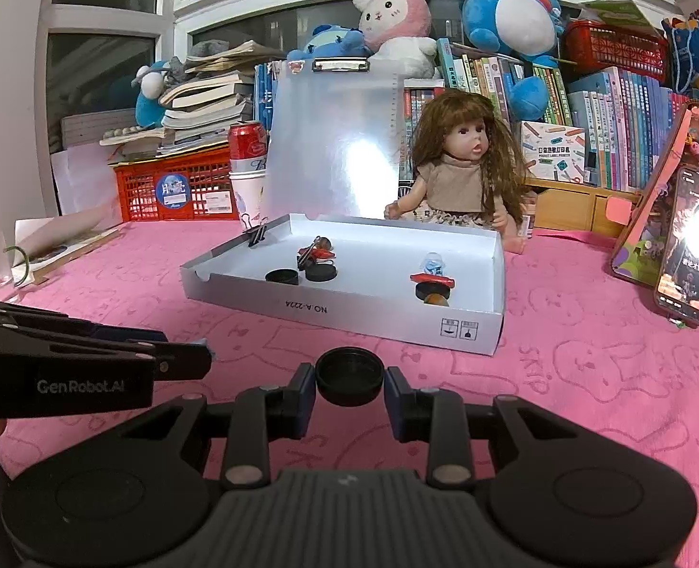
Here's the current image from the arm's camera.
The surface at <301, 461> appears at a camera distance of 0.17m.
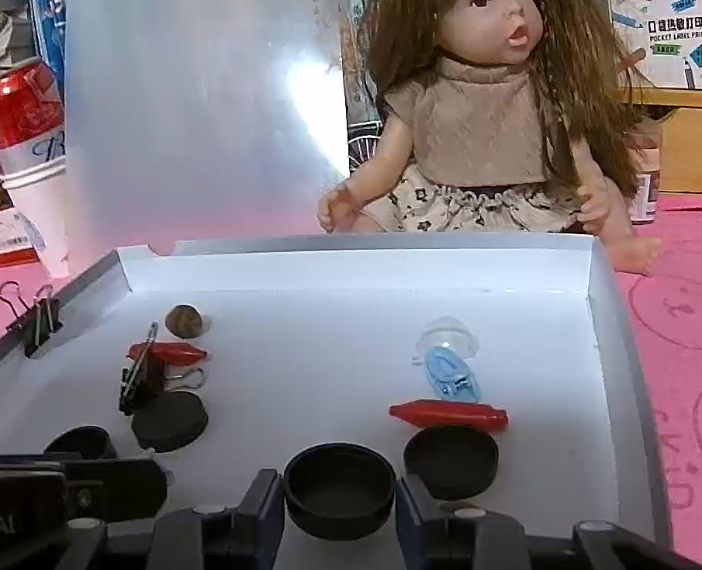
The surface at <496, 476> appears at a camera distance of 0.19m.
